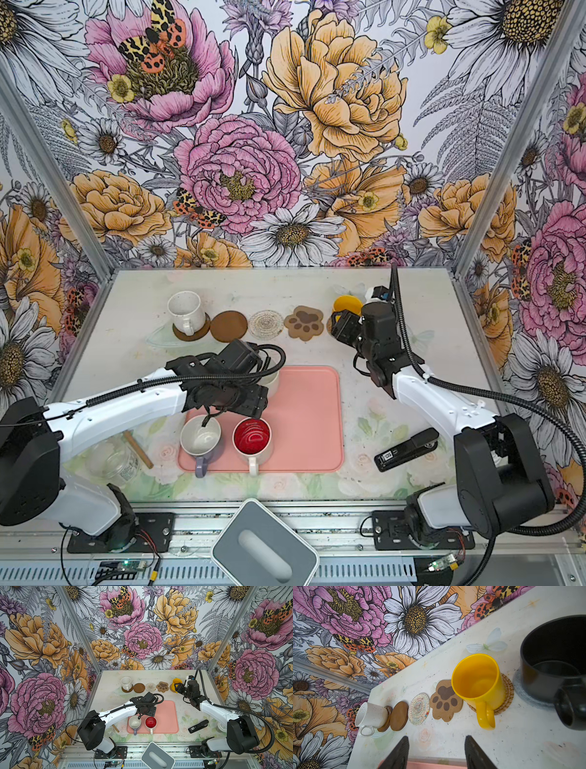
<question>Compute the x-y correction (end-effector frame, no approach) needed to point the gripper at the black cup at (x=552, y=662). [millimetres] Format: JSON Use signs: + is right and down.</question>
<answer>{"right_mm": 214, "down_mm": -36}</answer>
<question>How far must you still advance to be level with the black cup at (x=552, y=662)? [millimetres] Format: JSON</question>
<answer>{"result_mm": 119}</answer>
